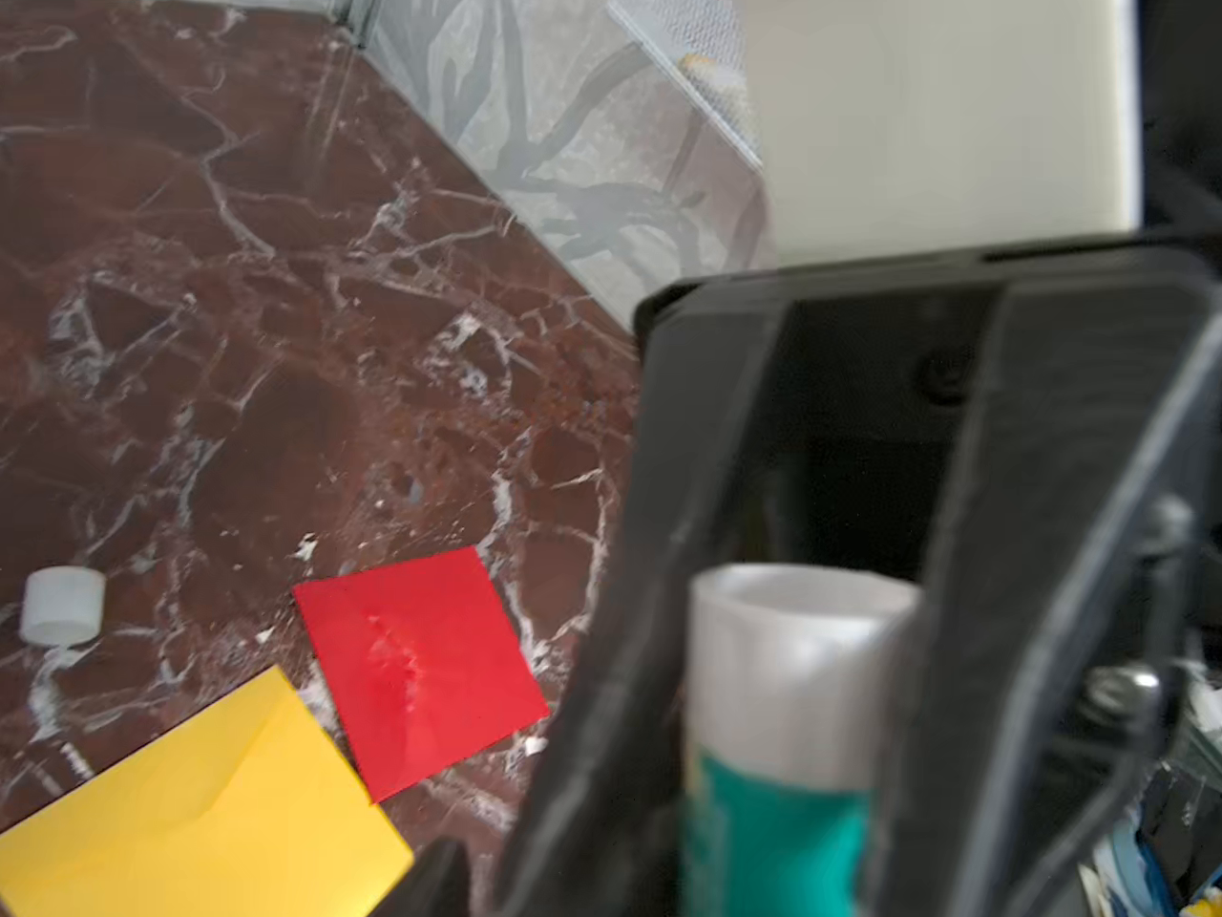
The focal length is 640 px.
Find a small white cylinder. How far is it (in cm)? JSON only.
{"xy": [59, 618], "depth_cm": 24.9}
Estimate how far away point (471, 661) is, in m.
0.366
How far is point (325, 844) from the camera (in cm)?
28.1
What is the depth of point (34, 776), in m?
0.239
